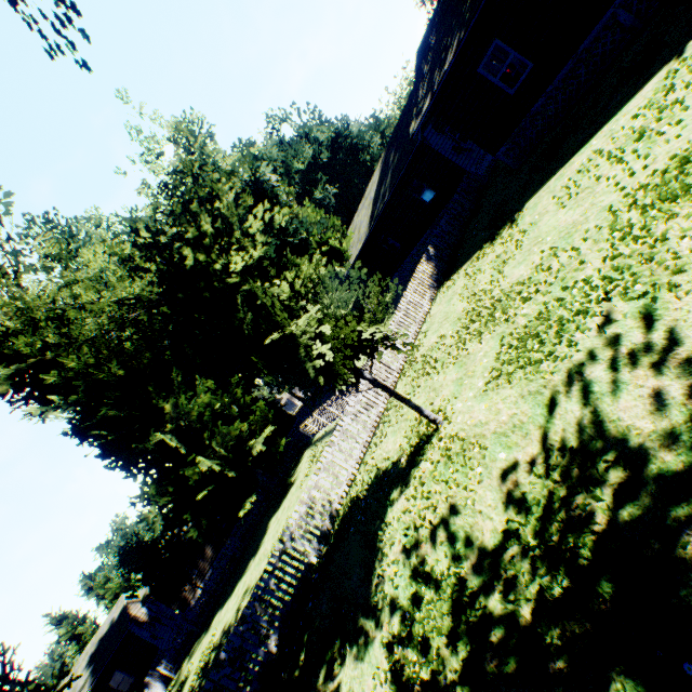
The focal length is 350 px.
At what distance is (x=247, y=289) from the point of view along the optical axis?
6105 mm

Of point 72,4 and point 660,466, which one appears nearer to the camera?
point 660,466

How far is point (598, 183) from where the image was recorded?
7.21m

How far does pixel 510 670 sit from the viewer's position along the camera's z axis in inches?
139

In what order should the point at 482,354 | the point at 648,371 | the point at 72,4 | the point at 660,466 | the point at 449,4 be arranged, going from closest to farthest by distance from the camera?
the point at 660,466, the point at 648,371, the point at 482,354, the point at 72,4, the point at 449,4

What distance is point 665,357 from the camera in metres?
3.89

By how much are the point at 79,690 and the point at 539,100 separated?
44903mm

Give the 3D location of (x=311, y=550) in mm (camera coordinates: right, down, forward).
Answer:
(-971, 5839, 9859)

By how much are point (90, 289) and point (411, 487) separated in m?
21.0

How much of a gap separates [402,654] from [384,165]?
86.1 feet

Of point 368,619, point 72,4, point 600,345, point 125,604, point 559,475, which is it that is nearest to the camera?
point 559,475

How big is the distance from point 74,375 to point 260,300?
2114 centimetres

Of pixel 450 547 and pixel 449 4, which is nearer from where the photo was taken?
pixel 450 547

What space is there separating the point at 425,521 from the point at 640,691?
3.61 m

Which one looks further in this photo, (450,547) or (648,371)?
(450,547)

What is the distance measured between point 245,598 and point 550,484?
668 inches

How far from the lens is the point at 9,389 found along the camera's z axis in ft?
66.9

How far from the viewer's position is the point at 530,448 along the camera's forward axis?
5.17 meters

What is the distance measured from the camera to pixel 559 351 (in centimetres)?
519

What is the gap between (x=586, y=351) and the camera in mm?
4762

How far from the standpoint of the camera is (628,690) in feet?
8.55

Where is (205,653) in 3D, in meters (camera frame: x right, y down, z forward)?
(-7.05, 15.49, 17.42)

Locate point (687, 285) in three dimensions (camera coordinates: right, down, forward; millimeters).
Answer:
(3924, -690, 3980)
